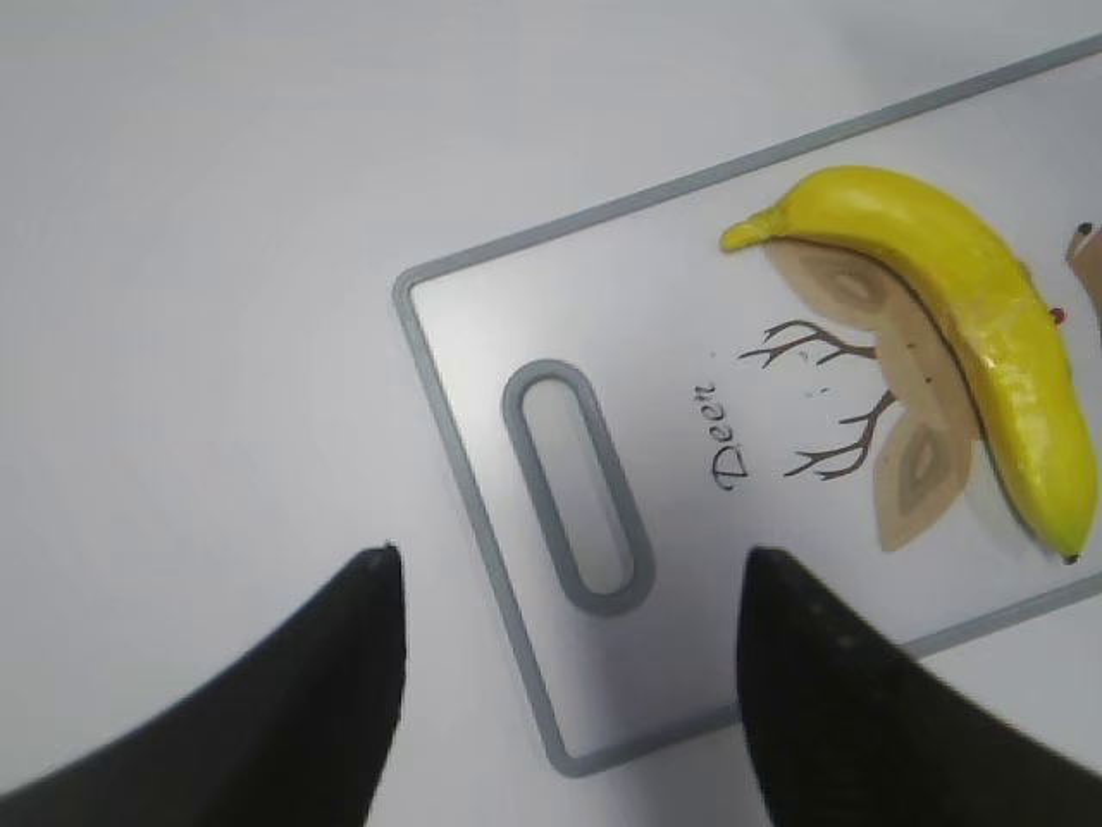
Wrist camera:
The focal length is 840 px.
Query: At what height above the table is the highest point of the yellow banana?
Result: 1.4 inches
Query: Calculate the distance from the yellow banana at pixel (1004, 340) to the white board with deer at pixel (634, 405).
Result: 5.7 inches
